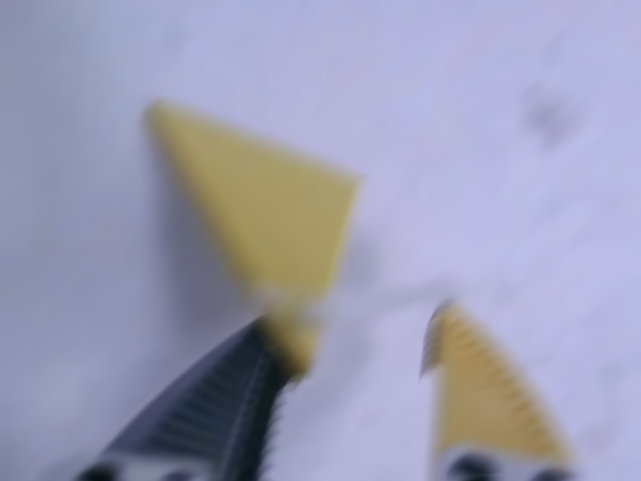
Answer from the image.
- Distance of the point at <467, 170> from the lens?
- 146 mm
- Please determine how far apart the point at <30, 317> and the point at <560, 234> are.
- 169 mm
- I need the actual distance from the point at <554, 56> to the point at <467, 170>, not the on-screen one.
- 47 mm
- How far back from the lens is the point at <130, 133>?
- 142 mm
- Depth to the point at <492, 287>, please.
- 146 mm
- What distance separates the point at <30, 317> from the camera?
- 140 mm
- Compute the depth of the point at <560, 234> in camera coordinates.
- 147 mm
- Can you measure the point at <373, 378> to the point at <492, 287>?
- 48 mm
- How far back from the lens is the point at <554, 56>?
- 147 mm
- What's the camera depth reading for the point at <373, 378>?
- 144 mm
